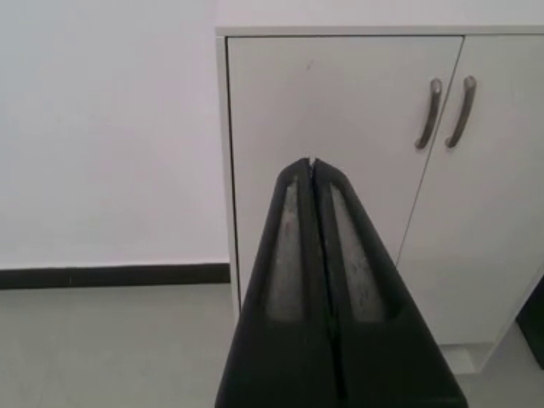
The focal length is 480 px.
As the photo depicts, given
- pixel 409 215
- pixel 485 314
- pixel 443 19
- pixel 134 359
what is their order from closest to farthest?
pixel 443 19 → pixel 409 215 → pixel 485 314 → pixel 134 359

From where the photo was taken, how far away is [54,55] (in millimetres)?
827

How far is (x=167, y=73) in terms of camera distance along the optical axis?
2.825 feet

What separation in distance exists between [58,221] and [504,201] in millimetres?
930

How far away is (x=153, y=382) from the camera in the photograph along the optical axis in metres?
1.10

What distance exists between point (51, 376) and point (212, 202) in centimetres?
55.1

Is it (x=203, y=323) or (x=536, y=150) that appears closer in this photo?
(x=536, y=150)

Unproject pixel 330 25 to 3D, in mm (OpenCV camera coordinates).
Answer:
(60, -185, 492)

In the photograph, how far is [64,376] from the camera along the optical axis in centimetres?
110.9

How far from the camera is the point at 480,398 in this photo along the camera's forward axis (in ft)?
3.60

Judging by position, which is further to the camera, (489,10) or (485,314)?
(485,314)

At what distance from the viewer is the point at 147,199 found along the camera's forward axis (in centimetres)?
107.3

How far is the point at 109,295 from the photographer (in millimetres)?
1250

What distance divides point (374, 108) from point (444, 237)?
0.30 metres

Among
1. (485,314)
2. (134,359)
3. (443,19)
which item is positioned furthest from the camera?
(134,359)

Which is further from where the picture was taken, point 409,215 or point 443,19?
point 409,215

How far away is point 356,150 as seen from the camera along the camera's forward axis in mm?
619

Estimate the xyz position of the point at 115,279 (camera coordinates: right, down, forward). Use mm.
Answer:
(-407, 196, 1243)

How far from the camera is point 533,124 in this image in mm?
614

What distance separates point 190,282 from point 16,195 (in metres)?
0.47

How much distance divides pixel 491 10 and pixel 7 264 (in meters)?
1.19

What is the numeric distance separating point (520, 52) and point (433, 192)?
22.5 cm

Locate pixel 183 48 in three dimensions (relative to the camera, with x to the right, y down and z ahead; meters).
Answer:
(-0.154, -0.272, 0.830)
